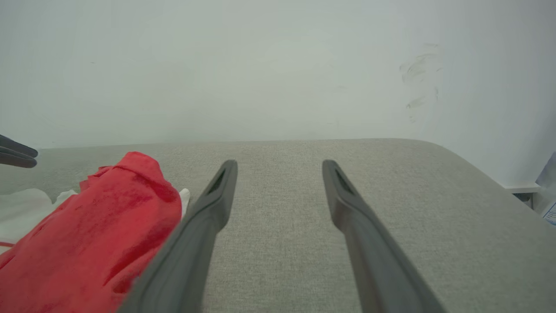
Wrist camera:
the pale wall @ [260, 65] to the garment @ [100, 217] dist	0.460 metres
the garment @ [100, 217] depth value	0.161 metres
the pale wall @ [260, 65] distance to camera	0.520 metres
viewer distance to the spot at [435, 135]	0.601 metres
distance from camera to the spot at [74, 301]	0.119 metres
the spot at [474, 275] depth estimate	0.179 metres
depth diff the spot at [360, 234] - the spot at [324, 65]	-0.448 metres
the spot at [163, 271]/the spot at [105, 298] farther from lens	The spot at [105, 298]
